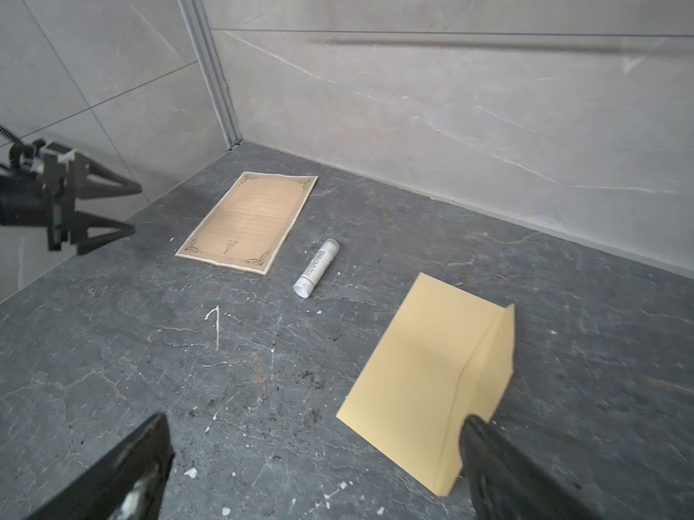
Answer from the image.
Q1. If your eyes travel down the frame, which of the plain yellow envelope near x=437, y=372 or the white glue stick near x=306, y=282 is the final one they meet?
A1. the plain yellow envelope

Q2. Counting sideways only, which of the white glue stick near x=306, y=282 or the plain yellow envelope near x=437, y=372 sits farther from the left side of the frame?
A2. the plain yellow envelope

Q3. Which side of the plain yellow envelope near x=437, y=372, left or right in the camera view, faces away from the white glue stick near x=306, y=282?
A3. right

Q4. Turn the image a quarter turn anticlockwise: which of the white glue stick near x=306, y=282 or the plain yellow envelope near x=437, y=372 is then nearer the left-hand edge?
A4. the white glue stick

